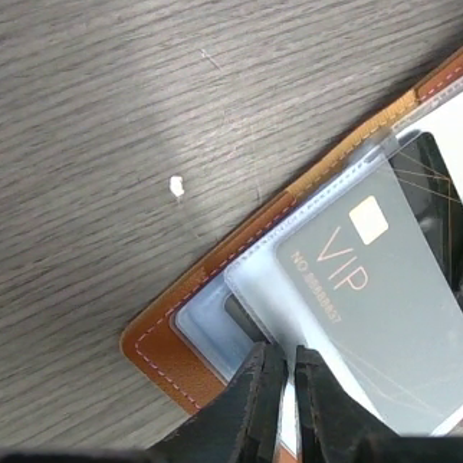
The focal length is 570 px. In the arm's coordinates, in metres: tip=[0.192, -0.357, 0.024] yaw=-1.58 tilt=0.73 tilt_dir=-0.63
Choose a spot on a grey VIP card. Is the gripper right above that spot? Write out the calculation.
Grey VIP card: pixel (358, 262)
Spot straight below the gripper: (266, 345)
Offset right in the picture ≈ 0.023 m
Offset up in the picture ≈ 0.024 m
Picture right, in the arm's axes = (cos(yaw), sin(yaw)) = (cos(-1.58), sin(-1.58)) = (-0.009, -1.000)
Picture up, in the arm's axes = (-sin(yaw), cos(yaw)) = (1.000, -0.009)
Move = offset right · picture right + offset up · picture up = 0.023 · (-0.009, -1.000) + 0.024 · (1.000, -0.009) = (0.024, -0.023) m
Goal = tip + move = (0.192, -0.357) + (0.024, -0.023) = (0.216, -0.380) m
Length of the move = √(0.024² + (-0.023)²) = 0.033 m
Lined up (within 0.02 m)? 0.033 ≥ 0.02, so no
